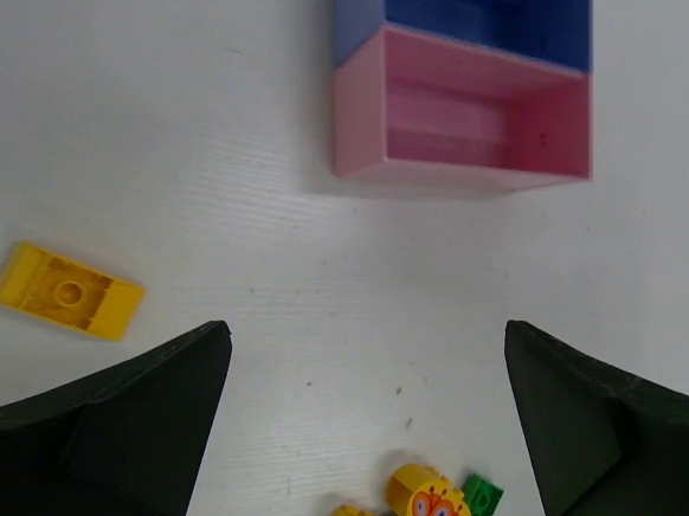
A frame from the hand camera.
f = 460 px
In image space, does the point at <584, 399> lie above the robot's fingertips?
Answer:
no
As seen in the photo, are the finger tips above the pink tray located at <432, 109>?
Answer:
no
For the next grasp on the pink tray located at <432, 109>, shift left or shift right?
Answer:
right
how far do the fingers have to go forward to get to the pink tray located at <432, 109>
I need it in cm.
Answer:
23.5
